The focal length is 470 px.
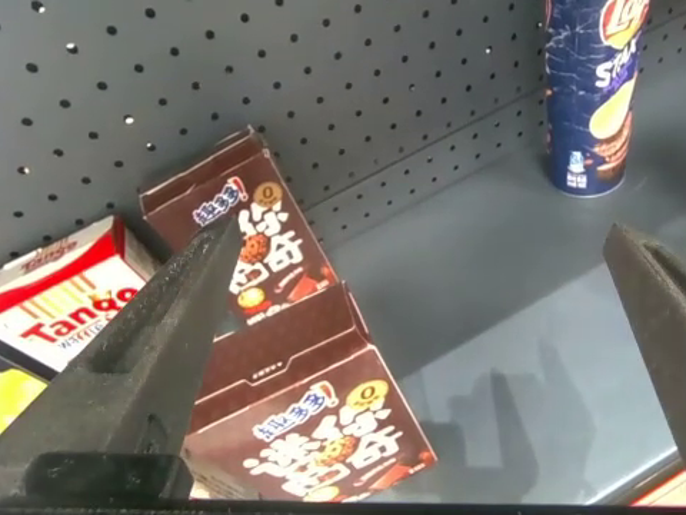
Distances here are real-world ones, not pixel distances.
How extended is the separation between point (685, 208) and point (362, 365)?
0.34 meters

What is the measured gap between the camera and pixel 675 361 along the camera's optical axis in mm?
87

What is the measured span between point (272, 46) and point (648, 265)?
0.991ft

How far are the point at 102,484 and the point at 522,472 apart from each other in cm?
28.1

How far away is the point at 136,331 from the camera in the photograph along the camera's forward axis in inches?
3.42

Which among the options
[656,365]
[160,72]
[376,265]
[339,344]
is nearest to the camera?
[656,365]

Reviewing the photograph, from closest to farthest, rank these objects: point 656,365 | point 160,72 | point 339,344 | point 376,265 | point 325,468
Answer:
1. point 656,365
2. point 339,344
3. point 325,468
4. point 160,72
5. point 376,265

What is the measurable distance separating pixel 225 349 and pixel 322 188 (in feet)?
0.77

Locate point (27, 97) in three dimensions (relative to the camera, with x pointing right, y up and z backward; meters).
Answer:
(-0.191, 0.097, -0.305)

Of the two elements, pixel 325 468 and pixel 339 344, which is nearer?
pixel 339 344

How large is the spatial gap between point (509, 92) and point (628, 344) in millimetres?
246

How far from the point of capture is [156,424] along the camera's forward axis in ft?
0.27

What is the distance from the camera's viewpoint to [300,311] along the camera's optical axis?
8.38 inches

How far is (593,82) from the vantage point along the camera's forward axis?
1.046ft

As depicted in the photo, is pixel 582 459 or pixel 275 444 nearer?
pixel 275 444

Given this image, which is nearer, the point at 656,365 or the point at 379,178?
the point at 656,365

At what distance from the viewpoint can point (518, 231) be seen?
0.41m

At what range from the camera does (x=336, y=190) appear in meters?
0.43

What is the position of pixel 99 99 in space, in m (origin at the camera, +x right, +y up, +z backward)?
(-0.156, 0.102, -0.319)

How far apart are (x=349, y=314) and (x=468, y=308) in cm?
19.0

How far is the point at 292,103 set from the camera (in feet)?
1.20

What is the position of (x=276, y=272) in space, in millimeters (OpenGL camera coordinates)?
(-54, -13, -399)

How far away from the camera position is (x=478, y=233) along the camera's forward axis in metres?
0.42
